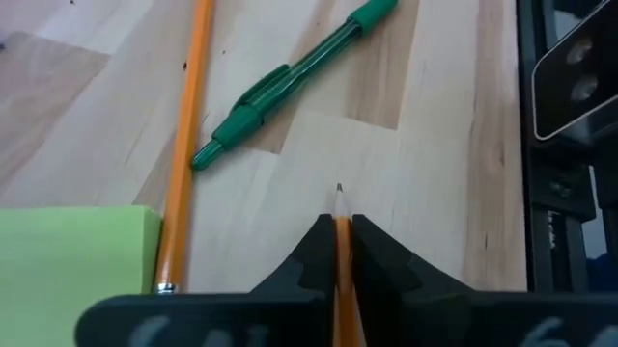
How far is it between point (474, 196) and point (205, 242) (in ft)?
0.321

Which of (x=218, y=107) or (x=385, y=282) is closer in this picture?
(x=385, y=282)

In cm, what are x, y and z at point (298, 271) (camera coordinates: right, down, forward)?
(-0.3, 2.0, 6.7)

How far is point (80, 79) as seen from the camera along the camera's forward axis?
12.2 centimetres

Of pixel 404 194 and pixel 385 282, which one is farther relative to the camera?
pixel 404 194

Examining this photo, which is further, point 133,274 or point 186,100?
point 186,100

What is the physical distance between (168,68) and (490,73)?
13.9 cm

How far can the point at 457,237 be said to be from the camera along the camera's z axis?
0.109 m

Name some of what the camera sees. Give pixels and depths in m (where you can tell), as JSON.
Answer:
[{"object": "pencil", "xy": [342, 265]}, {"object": "green pen", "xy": [289, 82], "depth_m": 0.120}]

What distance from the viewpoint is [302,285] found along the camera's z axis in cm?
6.1

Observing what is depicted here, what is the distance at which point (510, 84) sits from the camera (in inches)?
5.39

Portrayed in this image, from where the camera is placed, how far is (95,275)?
0.268 feet

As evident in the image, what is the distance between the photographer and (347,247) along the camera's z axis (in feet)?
0.309

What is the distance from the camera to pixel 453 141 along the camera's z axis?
125 millimetres

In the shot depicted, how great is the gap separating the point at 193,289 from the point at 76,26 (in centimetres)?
12.2

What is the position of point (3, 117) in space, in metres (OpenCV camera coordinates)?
(-0.112, -0.022, 0.113)

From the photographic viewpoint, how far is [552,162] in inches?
4.65

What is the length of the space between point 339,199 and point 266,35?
82mm
